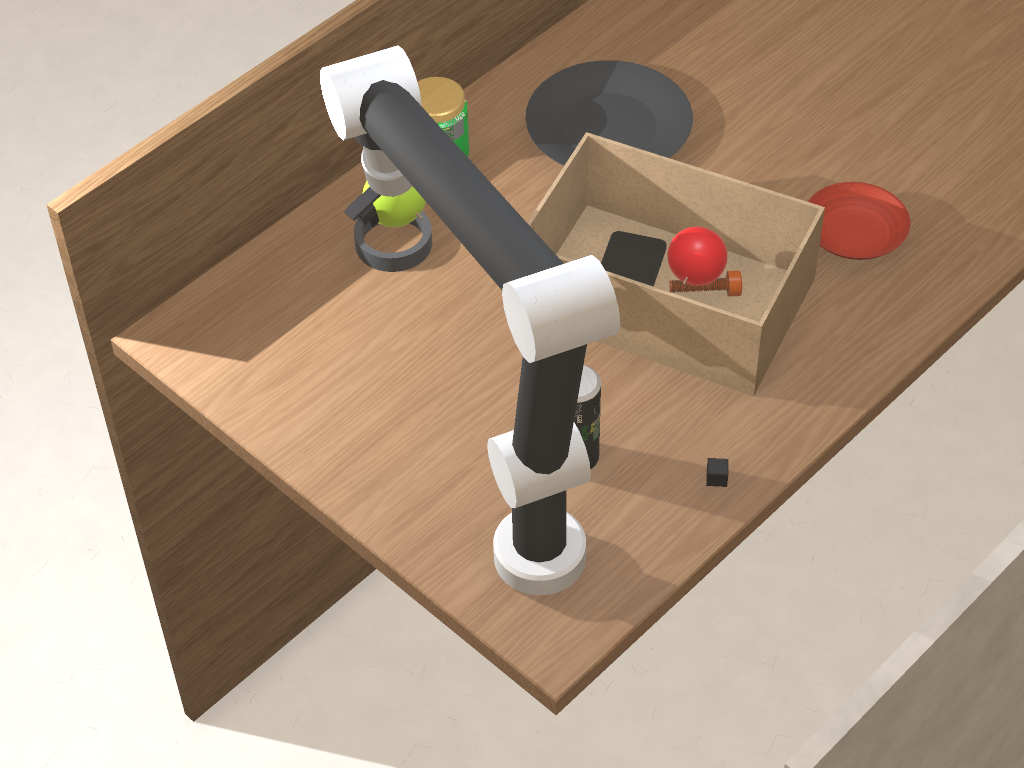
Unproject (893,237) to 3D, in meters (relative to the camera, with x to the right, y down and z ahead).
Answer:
(0.459, -0.176, 2.471)

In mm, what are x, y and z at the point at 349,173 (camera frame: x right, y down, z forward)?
(-204, -264, 2572)

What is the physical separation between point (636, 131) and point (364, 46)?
0.364 m

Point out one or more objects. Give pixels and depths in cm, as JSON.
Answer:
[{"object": "bowl", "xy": [861, 220], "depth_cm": 250.0}, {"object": "block", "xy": [717, 472], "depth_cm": 223.5}]

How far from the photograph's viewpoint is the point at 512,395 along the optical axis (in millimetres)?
2339

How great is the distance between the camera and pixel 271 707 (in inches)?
122.63

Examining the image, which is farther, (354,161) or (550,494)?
(354,161)

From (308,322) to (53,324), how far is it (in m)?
1.331

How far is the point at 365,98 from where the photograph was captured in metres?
2.019

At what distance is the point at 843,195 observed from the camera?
251.0cm

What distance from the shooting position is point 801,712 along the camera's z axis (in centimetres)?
309.3

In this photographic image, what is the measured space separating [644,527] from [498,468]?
235 mm

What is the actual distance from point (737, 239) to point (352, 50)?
0.520m

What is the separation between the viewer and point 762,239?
2431mm

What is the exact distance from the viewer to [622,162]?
2442 millimetres

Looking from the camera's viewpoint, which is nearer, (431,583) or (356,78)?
(356,78)

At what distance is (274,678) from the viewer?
3.147m

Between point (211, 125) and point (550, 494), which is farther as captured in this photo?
point (211, 125)
